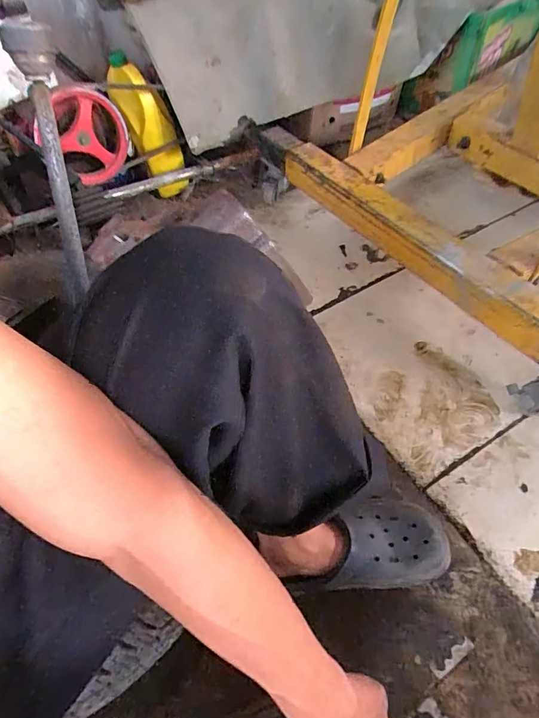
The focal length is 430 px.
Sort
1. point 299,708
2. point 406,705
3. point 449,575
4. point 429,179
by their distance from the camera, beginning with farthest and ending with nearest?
1. point 429,179
2. point 449,575
3. point 406,705
4. point 299,708

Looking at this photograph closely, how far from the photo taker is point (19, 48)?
0.332m

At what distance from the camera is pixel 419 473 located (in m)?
0.715

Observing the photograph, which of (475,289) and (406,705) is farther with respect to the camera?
(475,289)

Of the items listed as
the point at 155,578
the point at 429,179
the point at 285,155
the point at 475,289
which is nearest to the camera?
the point at 155,578

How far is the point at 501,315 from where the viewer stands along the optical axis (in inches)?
28.45

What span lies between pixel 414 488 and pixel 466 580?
0.473 ft

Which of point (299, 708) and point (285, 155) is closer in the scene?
point (299, 708)

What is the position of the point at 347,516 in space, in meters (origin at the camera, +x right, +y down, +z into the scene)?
(0.105, 0.213, 0.584)

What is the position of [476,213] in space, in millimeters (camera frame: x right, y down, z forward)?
(535, -376, 1119)

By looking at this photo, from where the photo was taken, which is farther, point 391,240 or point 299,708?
point 391,240

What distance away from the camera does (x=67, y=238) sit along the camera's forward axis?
42.9 cm

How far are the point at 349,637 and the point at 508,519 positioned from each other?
30.3cm

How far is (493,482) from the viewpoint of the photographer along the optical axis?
2.303ft

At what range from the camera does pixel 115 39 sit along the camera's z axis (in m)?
1.003

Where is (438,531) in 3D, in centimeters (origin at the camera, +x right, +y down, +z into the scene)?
(22.9, 23.3, 58.4)

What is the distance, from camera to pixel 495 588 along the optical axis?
60.5cm

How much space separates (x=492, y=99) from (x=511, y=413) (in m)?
0.904

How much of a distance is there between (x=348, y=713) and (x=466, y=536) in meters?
0.395

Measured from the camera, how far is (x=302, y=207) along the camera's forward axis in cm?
109.1

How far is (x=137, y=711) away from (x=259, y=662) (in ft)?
1.194

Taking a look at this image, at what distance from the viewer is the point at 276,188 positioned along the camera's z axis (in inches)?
44.18

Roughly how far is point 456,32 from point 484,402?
110.1 cm
